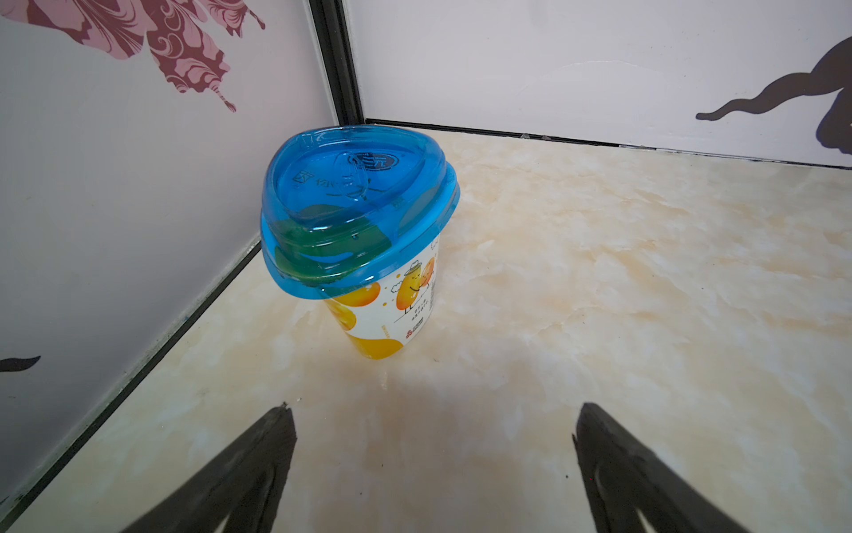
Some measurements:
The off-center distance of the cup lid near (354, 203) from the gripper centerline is 1.2 in to the left.
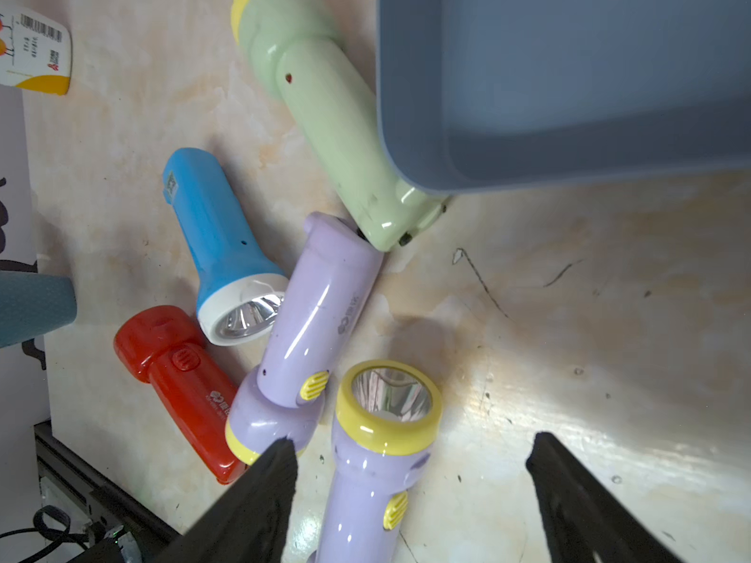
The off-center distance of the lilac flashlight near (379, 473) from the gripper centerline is 0.6 in to the left.
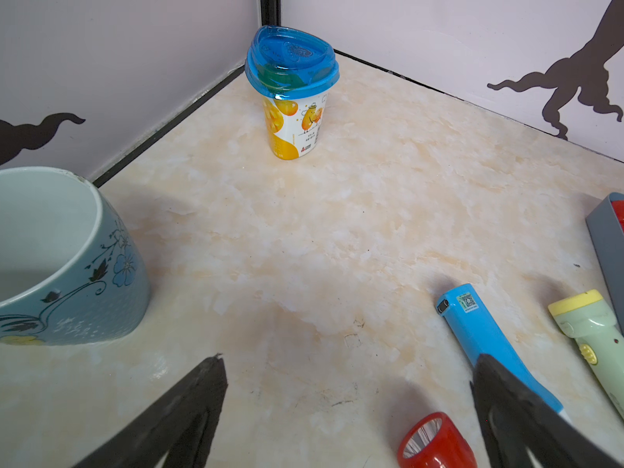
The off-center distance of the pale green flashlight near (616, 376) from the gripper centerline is 9.3 in to the right.
